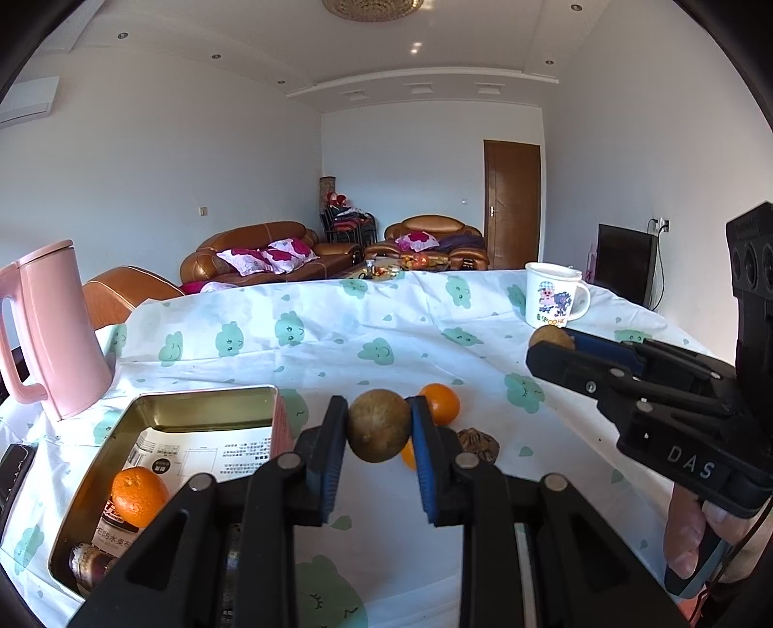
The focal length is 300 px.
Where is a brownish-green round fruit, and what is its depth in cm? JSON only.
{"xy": [379, 415], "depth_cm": 10.3}
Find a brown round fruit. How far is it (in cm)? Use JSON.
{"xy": [551, 334], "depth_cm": 13.2}
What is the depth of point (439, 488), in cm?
7.0
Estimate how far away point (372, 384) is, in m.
0.307
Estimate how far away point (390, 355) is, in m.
0.368
